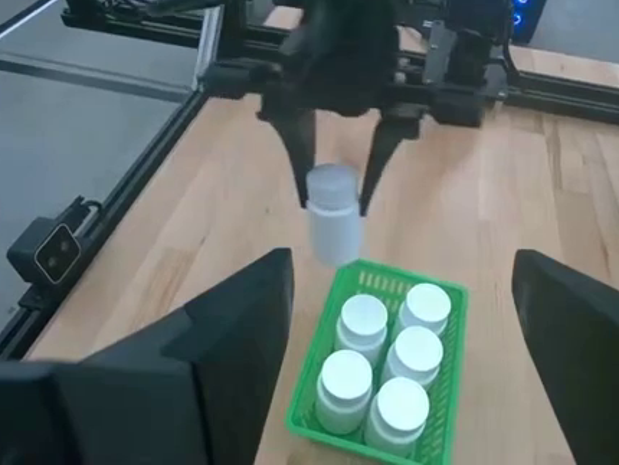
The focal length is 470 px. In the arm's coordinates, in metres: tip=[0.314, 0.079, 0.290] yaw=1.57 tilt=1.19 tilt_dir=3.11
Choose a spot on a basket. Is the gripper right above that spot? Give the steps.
Basket: at (373, 278)
Spot straight below the gripper: below the picture
Offset right in the picture ≈ 0.023 m
Offset up in the picture ≈ 0.196 m
Picture right, in the arm's axes = (cos(yaw), sin(yaw)) = (cos(1.57), sin(1.57)) = (0.001, 1.000)
Picture up, in the arm's axes = (-sin(yaw), cos(yaw)) = (-1.000, 0.001)
Move = offset right × picture right + offset up × picture up = 0.023 × (0.001, 1.000) + 0.196 × (-1.000, 0.001) = (-0.196, 0.023) m
Target = tip + move = (0.314, 0.079) + (-0.196, 0.023) = (0.118, 0.102) m
Length of the move = √((-0.196)² + 0.023²) = 0.197 m
Lined up (within 0.02 m)? 0.197 ≥ 0.02, so no
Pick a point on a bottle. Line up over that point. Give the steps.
Bottle: at (344, 380)
Spot straight below the gripper: below the picture
Offset right in the picture ≈ -0.002 m
Offset up in the picture ≈ 0.087 m
Picture right, in the arm's axes = (cos(yaw), sin(yaw)) = (cos(1.57), sin(1.57)) = (0.001, 1.000)
Picture up, in the arm's axes = (-sin(yaw), cos(yaw)) = (-1.000, 0.001)
Move = offset right × picture right + offset up × picture up = -0.002 × (0.001, 1.000) + 0.087 × (-1.000, 0.001) = (-0.087, -0.002) m
Target = tip + move = (0.314, 0.079) + (-0.087, -0.002) = (0.227, 0.077) m
Length of the move = √((-0.087)² + (-0.002)²) = 0.087 m
Already lined up (within 0.02 m)? 0.087 ≥ 0.02, so no
